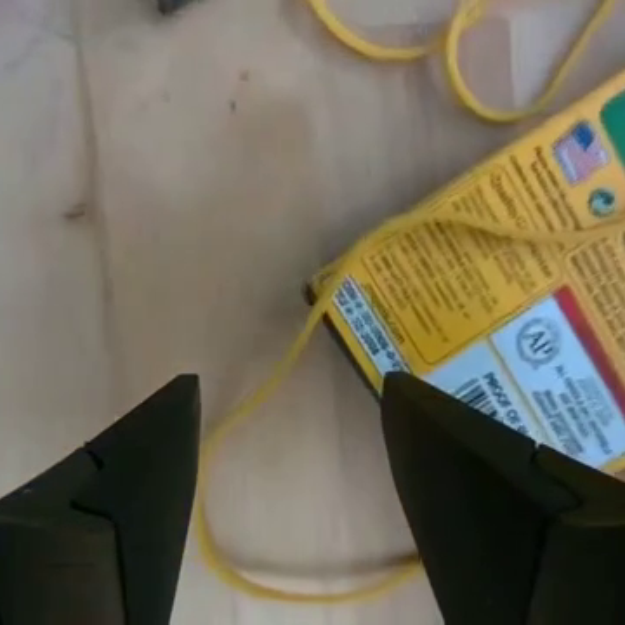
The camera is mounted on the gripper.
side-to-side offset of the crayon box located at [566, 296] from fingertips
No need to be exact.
Maybe 5 centimeters to the right.
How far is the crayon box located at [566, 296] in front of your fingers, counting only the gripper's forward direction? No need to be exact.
About 1 centimeter.
